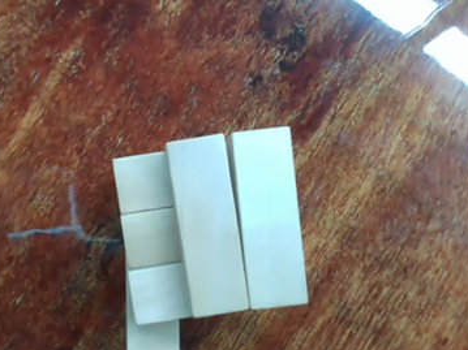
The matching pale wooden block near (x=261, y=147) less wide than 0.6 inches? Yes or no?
no

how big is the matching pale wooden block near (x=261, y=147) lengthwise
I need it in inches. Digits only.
2.9

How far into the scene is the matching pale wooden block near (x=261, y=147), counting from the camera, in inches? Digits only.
9.8

